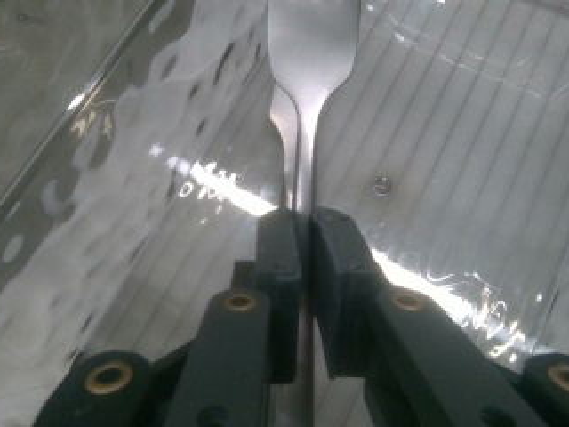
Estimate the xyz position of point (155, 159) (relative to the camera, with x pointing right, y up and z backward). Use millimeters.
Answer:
(-45, 19, -133)

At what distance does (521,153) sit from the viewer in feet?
0.548

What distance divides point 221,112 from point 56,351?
0.110m

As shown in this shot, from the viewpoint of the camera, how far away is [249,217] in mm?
161

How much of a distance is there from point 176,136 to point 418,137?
10.2 cm

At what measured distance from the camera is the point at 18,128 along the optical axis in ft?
0.421

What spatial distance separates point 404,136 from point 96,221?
0.127m

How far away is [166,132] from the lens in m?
0.132

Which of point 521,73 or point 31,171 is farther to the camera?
point 521,73

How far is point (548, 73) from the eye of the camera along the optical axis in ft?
0.580

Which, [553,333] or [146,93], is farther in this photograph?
[553,333]

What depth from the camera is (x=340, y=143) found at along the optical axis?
17.0 centimetres

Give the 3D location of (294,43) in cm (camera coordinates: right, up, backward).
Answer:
(0.2, 3.9, -8.9)

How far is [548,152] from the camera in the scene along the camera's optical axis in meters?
0.167

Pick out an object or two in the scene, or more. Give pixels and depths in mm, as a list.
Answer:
- metal fork (310, 54): 89 mm

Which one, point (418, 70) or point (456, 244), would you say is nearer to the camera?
point (456, 244)

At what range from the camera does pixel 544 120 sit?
171mm

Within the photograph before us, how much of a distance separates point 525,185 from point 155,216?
0.501ft
